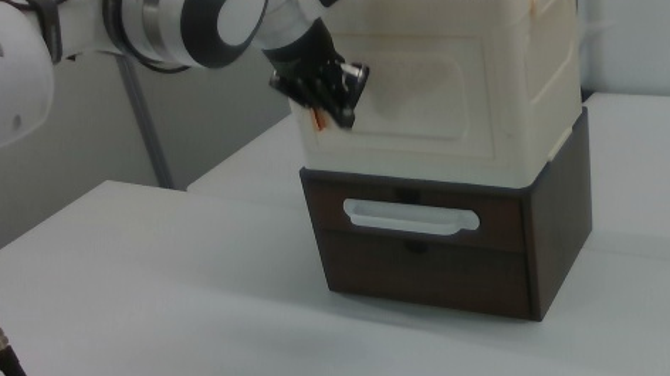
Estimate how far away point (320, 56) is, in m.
0.96
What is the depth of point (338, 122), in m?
1.08
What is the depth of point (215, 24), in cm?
79.0
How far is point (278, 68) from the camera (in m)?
0.97
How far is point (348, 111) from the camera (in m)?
1.06
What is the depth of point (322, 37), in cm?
95.6
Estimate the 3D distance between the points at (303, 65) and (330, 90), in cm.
6.4
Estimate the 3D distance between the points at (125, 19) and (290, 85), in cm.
26.0
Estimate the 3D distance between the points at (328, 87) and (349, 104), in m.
0.04
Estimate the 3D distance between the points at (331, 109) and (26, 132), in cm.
45.7
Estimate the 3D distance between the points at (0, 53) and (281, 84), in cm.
44.9
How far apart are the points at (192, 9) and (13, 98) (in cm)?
21.1
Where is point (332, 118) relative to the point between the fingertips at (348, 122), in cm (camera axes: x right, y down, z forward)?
-1.7, -0.2, -2.0
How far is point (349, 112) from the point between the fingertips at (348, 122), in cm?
3.1
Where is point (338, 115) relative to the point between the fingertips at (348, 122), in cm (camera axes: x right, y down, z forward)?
-0.9, -0.4, -2.9
